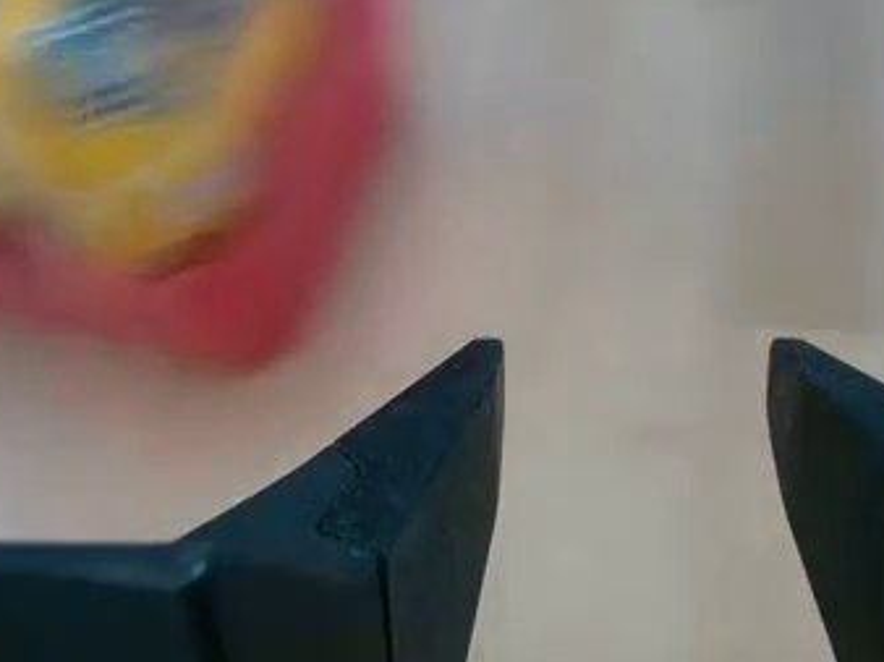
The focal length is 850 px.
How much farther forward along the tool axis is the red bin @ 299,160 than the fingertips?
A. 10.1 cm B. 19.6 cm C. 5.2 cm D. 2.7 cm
A
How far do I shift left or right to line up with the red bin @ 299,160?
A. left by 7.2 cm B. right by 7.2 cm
A
